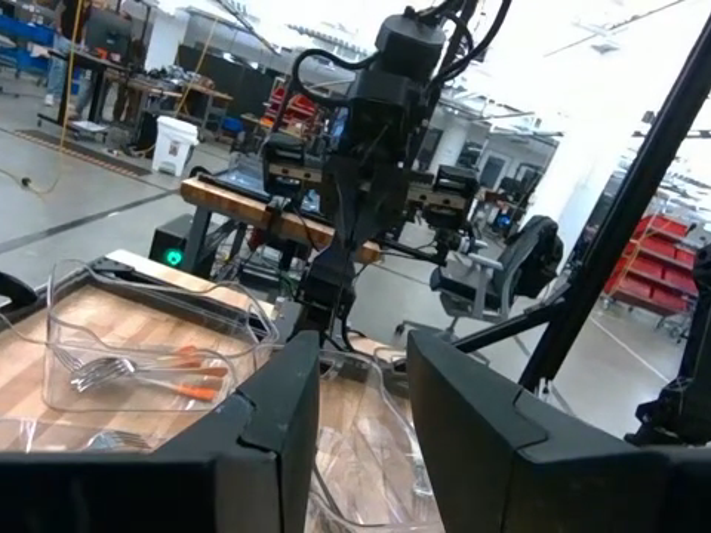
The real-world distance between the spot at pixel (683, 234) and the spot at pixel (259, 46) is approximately 5.18 meters.
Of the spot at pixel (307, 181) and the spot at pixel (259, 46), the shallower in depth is the spot at pixel (307, 181).
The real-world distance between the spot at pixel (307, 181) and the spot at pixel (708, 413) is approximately 0.75 meters.
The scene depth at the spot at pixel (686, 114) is 0.66 meters.
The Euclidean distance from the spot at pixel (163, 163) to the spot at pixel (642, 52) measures 5.01 meters.
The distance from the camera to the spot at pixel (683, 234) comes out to 5.57 meters.
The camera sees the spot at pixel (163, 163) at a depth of 5.17 meters.
